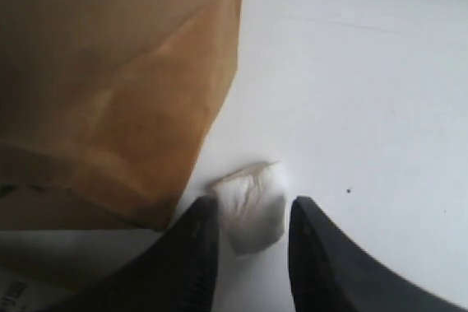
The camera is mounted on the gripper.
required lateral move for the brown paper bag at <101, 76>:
Left
